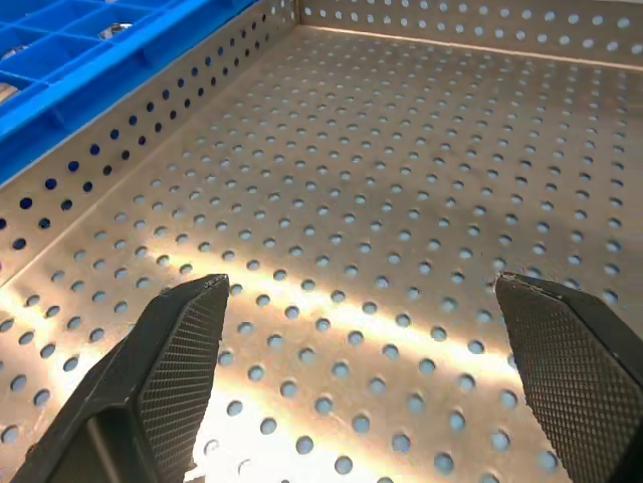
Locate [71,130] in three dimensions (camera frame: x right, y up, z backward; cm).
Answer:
(-17.4, 7.9, -28.4)

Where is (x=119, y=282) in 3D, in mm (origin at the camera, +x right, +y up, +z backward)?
(-122, -26, -247)

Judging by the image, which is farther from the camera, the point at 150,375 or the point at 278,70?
the point at 278,70

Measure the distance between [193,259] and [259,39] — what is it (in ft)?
0.878

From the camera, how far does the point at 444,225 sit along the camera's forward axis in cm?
25.4

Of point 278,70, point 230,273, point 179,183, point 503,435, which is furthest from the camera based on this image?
point 278,70

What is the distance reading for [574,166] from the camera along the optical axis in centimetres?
27.1

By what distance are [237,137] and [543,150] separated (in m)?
0.234

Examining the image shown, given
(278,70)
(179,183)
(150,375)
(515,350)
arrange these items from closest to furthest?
1. (150,375)
2. (515,350)
3. (179,183)
4. (278,70)

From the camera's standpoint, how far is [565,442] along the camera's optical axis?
75 millimetres

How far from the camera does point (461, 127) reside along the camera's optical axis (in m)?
0.309

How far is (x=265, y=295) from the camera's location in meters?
0.230

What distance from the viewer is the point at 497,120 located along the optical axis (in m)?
0.310

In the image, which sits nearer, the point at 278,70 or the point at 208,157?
the point at 208,157

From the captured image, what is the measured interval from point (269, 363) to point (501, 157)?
0.216 metres

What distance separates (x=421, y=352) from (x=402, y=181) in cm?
12.6

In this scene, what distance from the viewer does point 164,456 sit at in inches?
2.58

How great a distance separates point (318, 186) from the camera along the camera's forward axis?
0.929ft

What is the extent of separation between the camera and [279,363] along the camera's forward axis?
0.668 feet

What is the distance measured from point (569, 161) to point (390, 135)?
0.414ft

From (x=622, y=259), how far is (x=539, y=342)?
0.186 metres

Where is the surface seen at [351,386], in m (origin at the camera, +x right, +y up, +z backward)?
(0.017, -0.071, -0.192)

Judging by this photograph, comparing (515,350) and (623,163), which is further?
(623,163)
